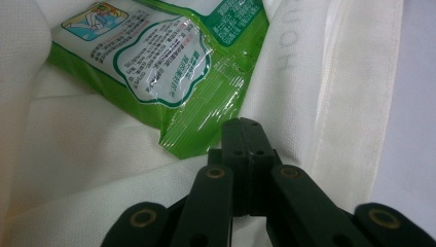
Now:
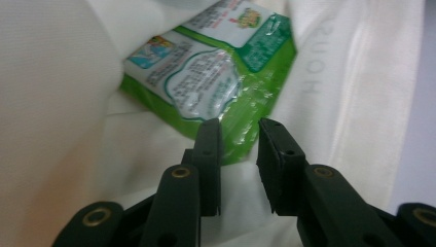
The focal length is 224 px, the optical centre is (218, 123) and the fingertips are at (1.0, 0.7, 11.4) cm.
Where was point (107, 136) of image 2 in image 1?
[38, 123]
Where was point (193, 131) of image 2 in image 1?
[153, 116]
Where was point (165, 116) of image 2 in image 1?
[115, 99]
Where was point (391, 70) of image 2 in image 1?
[372, 32]
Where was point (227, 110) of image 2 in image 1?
[195, 90]
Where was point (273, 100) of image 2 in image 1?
[247, 79]
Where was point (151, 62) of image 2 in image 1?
[97, 33]
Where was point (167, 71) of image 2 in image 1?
[117, 44]
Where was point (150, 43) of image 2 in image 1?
[96, 12]
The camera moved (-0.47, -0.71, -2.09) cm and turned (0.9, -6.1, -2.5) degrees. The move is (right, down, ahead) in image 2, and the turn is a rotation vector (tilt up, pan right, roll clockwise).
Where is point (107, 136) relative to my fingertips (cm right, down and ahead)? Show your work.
Match in image 1: (38, 123)
Lens distortion: small
Without the rotation = (38, 123) rotated by (-0.9, 6.1, 2.5) degrees = (74, 120)
Disparity in x = 74 − 107 = -33 px
Pixels from centre = 74 − 218 = -144 px
Depth = (focal length × move right − pixels from centre × move ahead) / disparity = (224 × (-0.47) − (-144) × (-2.09)) / (-33) = (-105.28 − 300.96) / (-33) = -406.24 / (-33) = 12.3 cm
Right of the camera = (x − centre x) × depth / focal length = (107 − 218) × 12.3 / 224 = -6.1 cm
Down from the camera = (y − centre y) × depth / focal length = (136 − 123) × 12.3 / 224 = 0.7 cm
Offset = (right, down, depth) − fingertips = (-6.1, 0.7, 12.3) − (1.0, 0.7, 11.4) = (-7.1, 0.0, 0.9) cm
Between the fingers? no
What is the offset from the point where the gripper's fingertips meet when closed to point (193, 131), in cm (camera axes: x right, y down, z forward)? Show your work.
Match in image 1: (153, 116)
Lens distortion: small
Without the rotation = (153, 116) rotated by (-0.9, 6.1, 2.5) degrees = (178, 117)
Disparity in x = 178 − 193 = -15 px
Pixels from centre = 178 − 218 = -40 px
Depth = (focal length × move right − pixels from centre × move ahead) / disparity = (224 × (-0.47) − (-40) × (-2.09)) / (-15) = (-105.28 − 83.6) / (-15) = -188.88 / (-15) = 12.6 cm
Right of the camera = (x − centre x) × depth / focal length = (193 − 218) × 12.6 / 224 = -1.4 cm
Down from the camera = (y − centre y) × depth / focal length = (131 − 123) × 12.6 / 224 = 0.5 cm
Offset = (right, down, depth) − fingertips = (-1.4, 0.5, 12.6) − (1.0, 0.7, 11.4) = (-2.4, -0.2, 1.2) cm
Between the fingers? maybe
